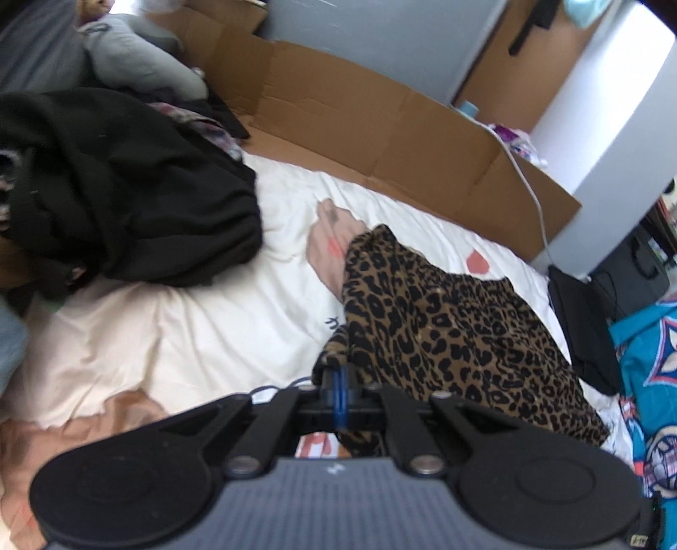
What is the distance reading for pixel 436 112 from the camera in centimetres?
49.2

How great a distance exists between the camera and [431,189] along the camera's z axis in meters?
0.605

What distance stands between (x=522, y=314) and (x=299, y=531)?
0.557 m

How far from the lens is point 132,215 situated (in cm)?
25.2

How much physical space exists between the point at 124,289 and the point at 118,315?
2.5cm

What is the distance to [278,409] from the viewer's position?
0.286ft

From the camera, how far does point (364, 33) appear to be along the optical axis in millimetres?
430

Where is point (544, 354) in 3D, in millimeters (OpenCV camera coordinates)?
(362, 94, 455)

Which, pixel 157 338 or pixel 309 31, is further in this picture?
pixel 309 31

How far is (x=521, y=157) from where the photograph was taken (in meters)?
0.488

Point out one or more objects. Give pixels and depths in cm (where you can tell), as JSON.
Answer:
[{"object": "teal printed garment", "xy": [648, 381]}, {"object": "white bed sheet", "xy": [203, 330], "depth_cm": 27.7}, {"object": "leopard-print garment", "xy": [449, 322], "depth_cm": 36.5}]

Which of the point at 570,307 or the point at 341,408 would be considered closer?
the point at 341,408

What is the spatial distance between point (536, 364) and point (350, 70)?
60.1cm

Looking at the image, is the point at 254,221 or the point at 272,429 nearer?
the point at 272,429

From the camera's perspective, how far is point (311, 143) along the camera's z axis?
1.951 feet

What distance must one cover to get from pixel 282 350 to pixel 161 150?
0.257 m

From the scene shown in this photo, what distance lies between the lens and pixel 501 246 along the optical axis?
59.9cm

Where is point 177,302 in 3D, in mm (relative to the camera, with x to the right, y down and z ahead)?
(-152, 2, 277)
